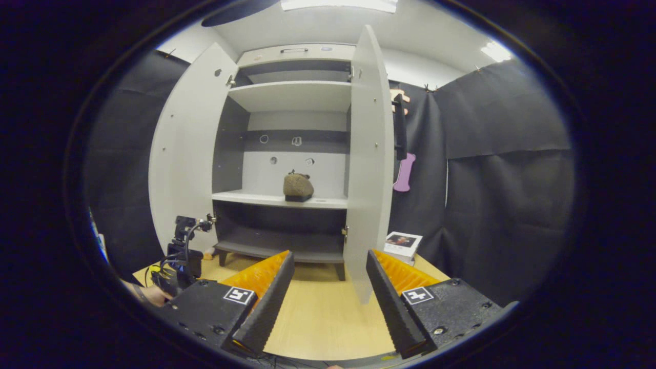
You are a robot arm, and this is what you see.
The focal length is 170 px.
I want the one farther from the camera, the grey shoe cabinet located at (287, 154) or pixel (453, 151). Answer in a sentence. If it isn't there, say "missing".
Between the grey shoe cabinet located at (287, 154) and pixel (453, 151), the greater distance from the camera belongs to pixel (453, 151).
